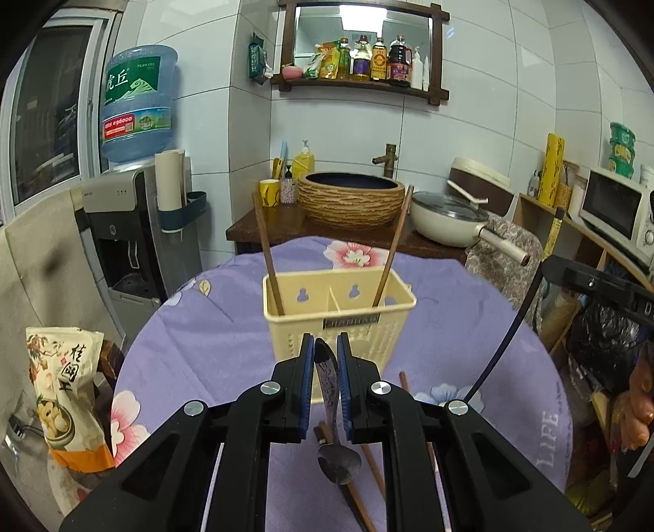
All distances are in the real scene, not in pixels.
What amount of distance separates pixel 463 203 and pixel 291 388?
0.86 metres

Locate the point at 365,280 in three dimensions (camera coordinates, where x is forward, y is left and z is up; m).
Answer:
(0.282, -0.043, -0.007)

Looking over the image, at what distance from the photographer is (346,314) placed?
0.21m

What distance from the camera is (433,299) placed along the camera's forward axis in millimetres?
480

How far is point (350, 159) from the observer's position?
3.404 feet

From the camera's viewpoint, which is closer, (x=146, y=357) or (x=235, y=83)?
(x=146, y=357)

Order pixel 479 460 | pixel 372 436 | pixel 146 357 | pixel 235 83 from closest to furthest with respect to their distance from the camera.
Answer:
1. pixel 479 460
2. pixel 372 436
3. pixel 146 357
4. pixel 235 83

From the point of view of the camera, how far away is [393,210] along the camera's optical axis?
779mm

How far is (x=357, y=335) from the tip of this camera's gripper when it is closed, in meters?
0.11

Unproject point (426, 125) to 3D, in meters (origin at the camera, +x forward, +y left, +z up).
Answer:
(0.909, -0.441, 0.663)

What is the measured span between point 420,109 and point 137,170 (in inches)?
43.04

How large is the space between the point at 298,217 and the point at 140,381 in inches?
28.88

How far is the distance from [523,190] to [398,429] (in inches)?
56.55

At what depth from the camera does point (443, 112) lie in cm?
86.1

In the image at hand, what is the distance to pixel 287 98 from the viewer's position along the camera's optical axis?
91.6 cm

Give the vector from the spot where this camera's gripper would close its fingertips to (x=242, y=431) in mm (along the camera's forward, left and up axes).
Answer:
(-74, 23, -8)

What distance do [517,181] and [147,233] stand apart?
1.58 m

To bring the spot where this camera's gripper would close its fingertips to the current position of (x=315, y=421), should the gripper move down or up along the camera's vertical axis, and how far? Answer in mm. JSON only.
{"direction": "down", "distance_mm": 140}

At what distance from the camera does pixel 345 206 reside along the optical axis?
0.72 meters

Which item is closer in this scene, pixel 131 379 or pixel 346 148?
pixel 131 379

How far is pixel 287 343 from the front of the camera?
0.22m

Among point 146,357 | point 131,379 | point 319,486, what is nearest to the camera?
point 319,486

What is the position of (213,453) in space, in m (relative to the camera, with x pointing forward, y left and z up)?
(0.059, 0.037, -0.057)

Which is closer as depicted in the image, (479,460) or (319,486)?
(479,460)

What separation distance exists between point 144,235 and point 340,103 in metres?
0.92

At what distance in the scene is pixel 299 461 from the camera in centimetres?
21.8

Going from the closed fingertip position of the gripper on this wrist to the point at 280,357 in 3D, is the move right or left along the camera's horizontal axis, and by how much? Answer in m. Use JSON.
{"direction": "left", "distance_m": 0.044}
